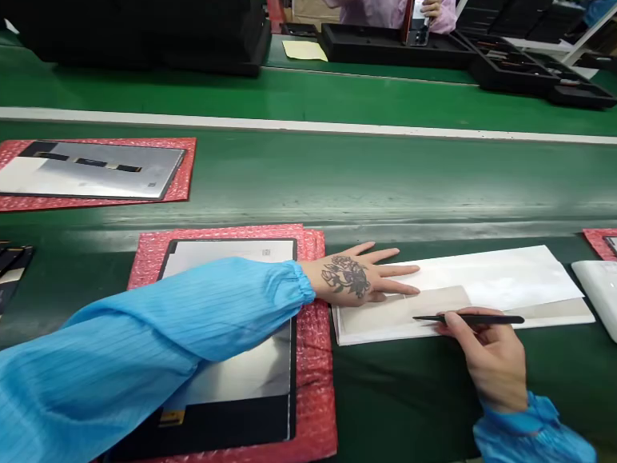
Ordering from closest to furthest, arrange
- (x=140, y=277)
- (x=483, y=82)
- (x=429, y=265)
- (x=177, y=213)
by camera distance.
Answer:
1. (x=140, y=277)
2. (x=429, y=265)
3. (x=177, y=213)
4. (x=483, y=82)

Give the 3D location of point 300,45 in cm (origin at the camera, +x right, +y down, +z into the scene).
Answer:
(-2.6, -79.7, 73.1)

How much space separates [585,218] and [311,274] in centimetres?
57.2

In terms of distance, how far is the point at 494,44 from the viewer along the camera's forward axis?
74.0 cm

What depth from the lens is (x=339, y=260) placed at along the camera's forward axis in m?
0.30

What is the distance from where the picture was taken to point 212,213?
0.40 meters

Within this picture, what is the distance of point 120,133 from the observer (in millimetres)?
477

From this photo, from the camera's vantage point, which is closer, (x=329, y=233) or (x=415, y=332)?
(x=415, y=332)

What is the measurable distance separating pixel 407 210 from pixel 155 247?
37.2 cm

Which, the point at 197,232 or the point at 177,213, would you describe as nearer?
the point at 197,232

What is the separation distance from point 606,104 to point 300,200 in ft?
3.65

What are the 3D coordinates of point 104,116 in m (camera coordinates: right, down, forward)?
(-0.394, -0.298, 0.498)

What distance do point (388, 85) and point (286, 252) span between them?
0.68m

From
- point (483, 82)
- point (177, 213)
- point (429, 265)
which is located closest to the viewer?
point (429, 265)

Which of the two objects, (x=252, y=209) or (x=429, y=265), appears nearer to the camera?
(x=429, y=265)

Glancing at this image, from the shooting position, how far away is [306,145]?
0.48 metres

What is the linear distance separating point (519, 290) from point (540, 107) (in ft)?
2.58

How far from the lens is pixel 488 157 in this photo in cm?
49.0

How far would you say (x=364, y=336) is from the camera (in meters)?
0.31

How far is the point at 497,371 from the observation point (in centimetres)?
24.1

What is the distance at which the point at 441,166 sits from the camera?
467 millimetres

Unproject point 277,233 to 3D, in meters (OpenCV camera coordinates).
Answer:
(-0.039, 0.002, 0.335)

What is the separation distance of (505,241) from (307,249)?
1.081 ft
